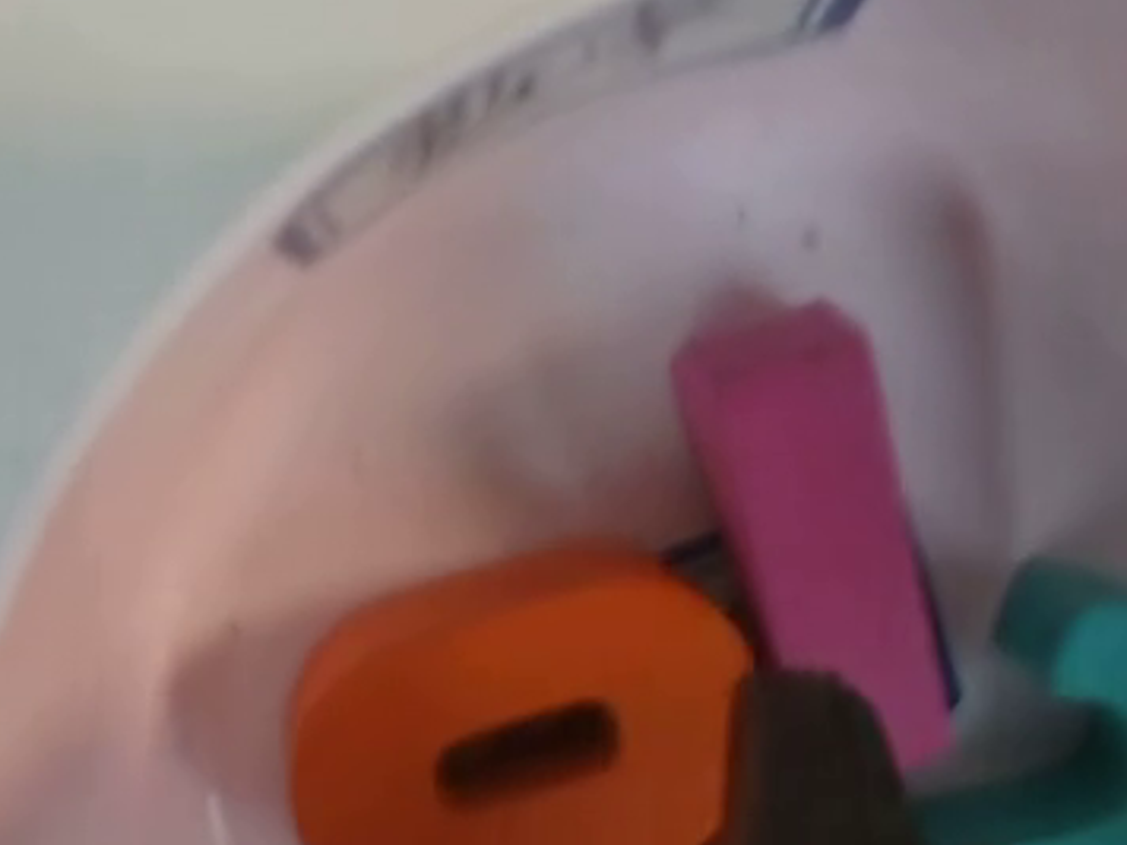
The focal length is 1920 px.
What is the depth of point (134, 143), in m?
0.15
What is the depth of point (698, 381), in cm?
14.8
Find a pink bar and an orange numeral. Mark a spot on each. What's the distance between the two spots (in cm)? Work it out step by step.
Pink bar: at (818, 536), depth ≈ 14.7 cm
Orange numeral: at (501, 821), depth ≈ 15.0 cm
Difference in the image plane ≈ 3.3 cm
Depth difference = 15.0 - 14.7 = 0.3 cm
Total distance = √(difference in the image plane² + depth difference²) = √(3.3² + 0.3²) = 3.3 cm
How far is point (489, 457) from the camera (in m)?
0.16
